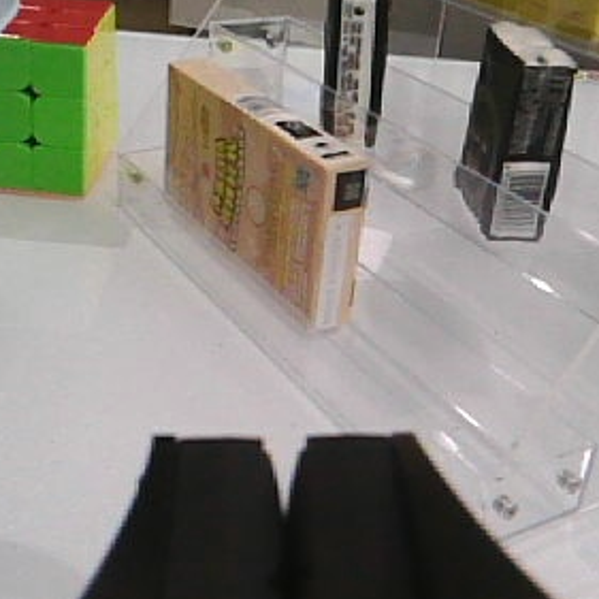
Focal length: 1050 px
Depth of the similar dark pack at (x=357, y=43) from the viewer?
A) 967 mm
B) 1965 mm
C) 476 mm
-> C
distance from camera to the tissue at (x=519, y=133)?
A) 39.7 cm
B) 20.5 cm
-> A
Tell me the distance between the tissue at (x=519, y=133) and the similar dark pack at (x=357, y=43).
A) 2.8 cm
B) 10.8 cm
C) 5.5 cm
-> B
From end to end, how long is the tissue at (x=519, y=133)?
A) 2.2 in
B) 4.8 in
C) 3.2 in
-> C
